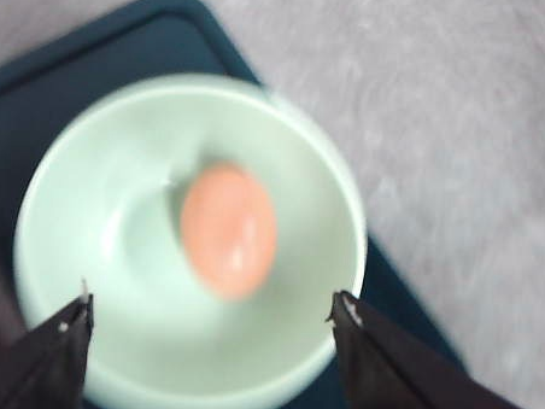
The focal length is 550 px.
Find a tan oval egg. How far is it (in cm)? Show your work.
Pixel: (226, 221)
Opposite edges: (229, 164), (229, 298)
Size in the image = 298 - 164 = 134 px
Physical size ≈ 6.2 cm
Depth = focal length · physical size / size in the image = 550 · 6.2 / 134 = 25.4 cm
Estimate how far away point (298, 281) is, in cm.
24.3
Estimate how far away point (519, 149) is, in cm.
31.2
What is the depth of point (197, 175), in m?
0.267
